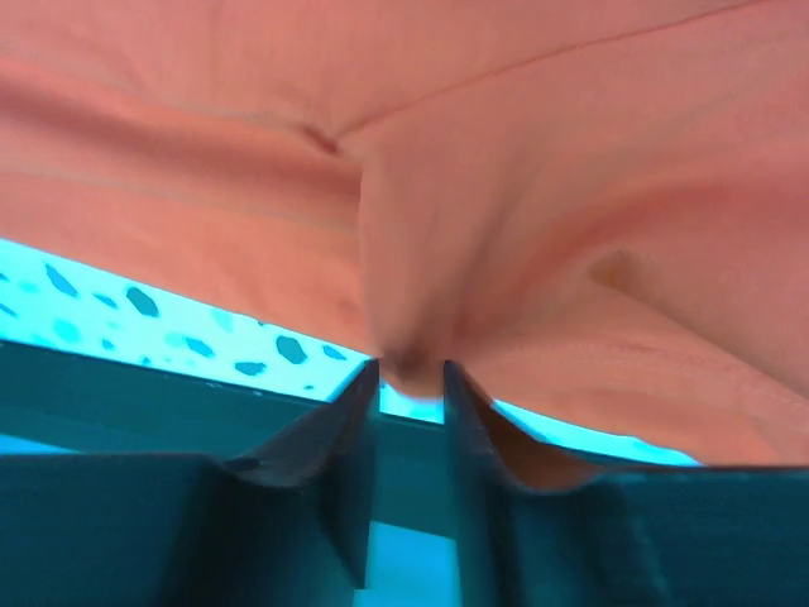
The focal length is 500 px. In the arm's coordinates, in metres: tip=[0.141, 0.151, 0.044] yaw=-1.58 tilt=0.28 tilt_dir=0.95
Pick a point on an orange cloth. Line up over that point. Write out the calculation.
Orange cloth: pixel (549, 195)
Spot straight below the gripper: (418, 344)
Gap right in the image: about 0.032 m
Gap up in the image: about 0.049 m
Image right, in the arm's axes = (cos(yaw), sin(yaw)) = (cos(-1.58), sin(-1.58)) = (-0.009, -1.000)
Image up, in the arm's axes = (-sin(yaw), cos(yaw)) = (1.000, -0.009)
Move = gap right * image right + gap up * image up = 0.032 * (-0.009, -1.000) + 0.049 * (1.000, -0.009) = (0.049, -0.032) m
New position = tip + move = (0.141, 0.151) + (0.049, -0.032) = (0.190, 0.119) m
Length of the move = sqrt(0.049^2 + (-0.032)^2) = 0.059 m
Lined up before the move (within 0.02 m)? 0.059 >= 0.02, so no
